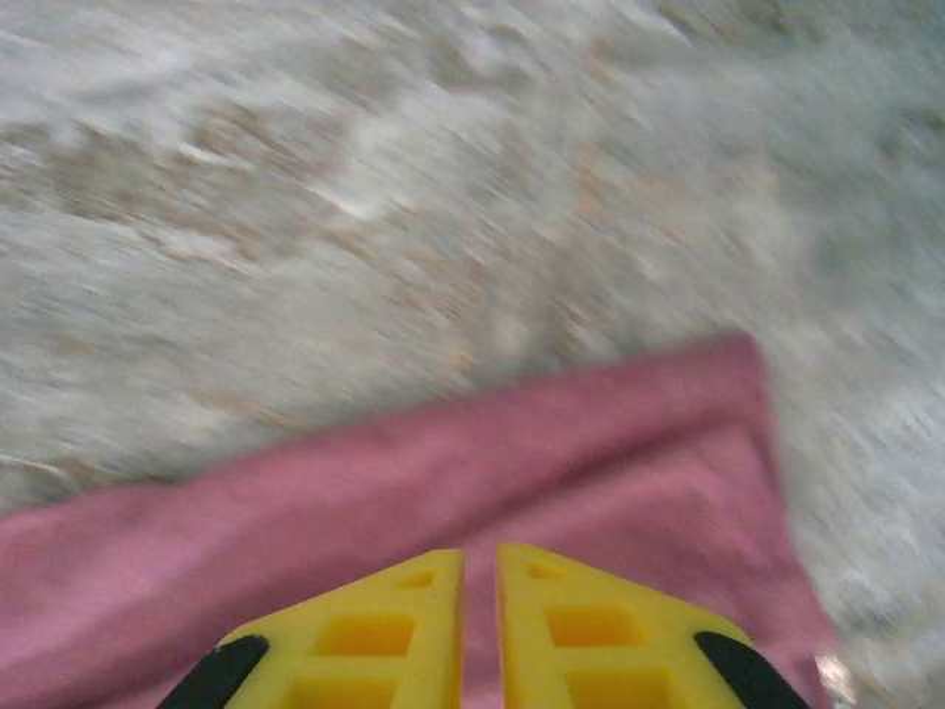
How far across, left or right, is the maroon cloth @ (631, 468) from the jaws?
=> 0.037 metres right.
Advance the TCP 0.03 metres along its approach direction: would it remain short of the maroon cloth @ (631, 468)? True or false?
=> True.
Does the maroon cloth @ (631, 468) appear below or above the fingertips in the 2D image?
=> Above.
